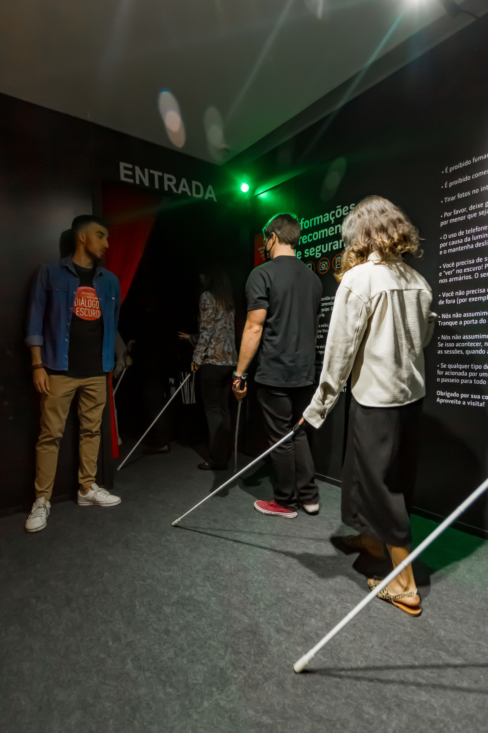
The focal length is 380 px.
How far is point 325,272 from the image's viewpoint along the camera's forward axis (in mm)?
2924

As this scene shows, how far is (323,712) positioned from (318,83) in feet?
11.5

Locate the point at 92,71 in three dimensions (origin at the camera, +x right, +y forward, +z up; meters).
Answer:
(-1.00, 2.50, 1.94)

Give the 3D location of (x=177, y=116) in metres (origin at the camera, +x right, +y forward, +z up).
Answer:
(-0.53, 2.99, 1.97)

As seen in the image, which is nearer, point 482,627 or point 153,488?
point 482,627

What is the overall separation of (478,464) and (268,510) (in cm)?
123

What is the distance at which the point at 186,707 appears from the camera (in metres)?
1.12

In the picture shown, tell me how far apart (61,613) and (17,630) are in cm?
15

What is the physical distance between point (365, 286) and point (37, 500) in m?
2.30

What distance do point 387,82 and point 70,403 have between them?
2.95 meters

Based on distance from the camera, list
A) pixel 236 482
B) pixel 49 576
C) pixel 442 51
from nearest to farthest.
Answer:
pixel 49 576, pixel 442 51, pixel 236 482

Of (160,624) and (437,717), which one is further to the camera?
(160,624)

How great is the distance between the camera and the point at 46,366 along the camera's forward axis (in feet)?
7.82

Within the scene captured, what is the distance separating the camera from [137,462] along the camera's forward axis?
3.43m

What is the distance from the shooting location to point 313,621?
4.83 feet

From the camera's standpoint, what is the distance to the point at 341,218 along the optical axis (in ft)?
9.15

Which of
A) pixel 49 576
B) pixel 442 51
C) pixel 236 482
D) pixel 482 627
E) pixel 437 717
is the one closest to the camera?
pixel 437 717

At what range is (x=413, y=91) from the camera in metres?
2.34

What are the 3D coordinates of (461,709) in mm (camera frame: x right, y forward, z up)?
(635, 1106, -1002)

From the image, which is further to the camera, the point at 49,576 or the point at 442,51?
the point at 442,51

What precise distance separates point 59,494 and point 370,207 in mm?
2607

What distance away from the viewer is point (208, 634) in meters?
1.41

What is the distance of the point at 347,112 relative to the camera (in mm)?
2725
